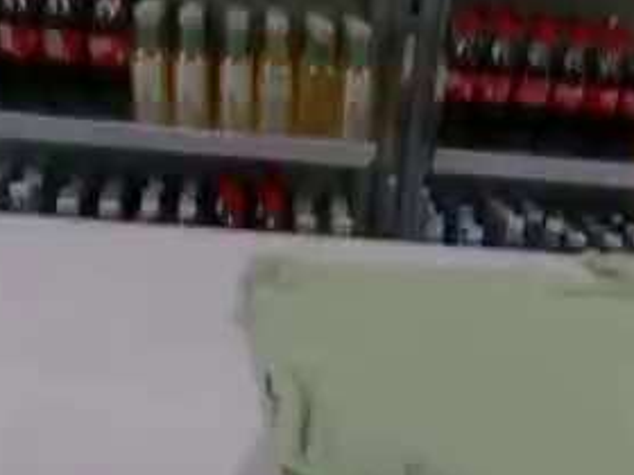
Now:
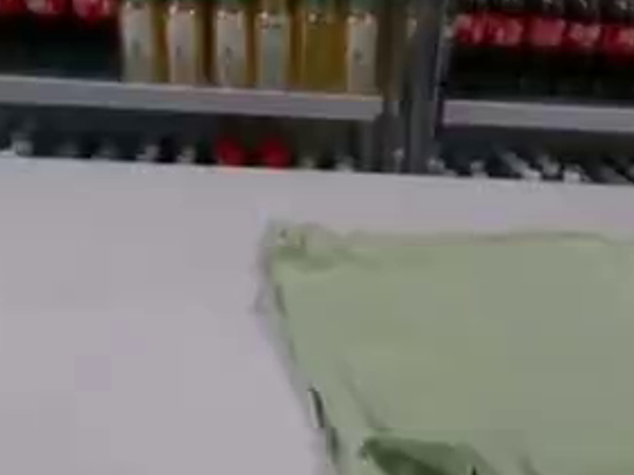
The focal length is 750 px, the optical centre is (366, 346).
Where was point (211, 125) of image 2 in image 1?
[213, 166]
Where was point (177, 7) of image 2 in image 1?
[186, 57]
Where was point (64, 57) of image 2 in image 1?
[78, 99]
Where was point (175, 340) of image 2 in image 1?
[172, 392]
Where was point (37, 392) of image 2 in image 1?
[56, 436]
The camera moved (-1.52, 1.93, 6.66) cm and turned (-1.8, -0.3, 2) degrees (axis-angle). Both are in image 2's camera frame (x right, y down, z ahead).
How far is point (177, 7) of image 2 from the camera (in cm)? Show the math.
In image 1: (186, 57)
Lens distortion: small
Corrected for the turn = (186, 57) rotated by (1.8, 0.3, -2) degrees = (177, 37)
Shift in y = 37 - 7 = 30 px
Pixels from centre = 37 - 346 = -309 px
Depth = (focal length * move down - pixels from centre * move ahead) / shift = (750 * 1.93 - (-309) * 6.66) / 30 = (1447.5 - (-2057.94)) / 30 = 3505.44 / 30 = 116.8 cm
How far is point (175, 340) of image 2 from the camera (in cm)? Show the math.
In image 1: (172, 392)
Lens distortion: small
Corrected for the turn = (172, 392) rotated by (1.8, 0.3, -2) degrees = (178, 375)
Shift in y = 375 - 340 = 35 px
Pixels from centre = 375 - 346 = 29 px
Depth = (focal length * move down - pixels from centre * move ahead) / shift = (750 * 1.93 - 29 * 6.66) / 35 = (1447.5 - 193.14) / 35 = 1254.36 / 35 = 35.8 cm
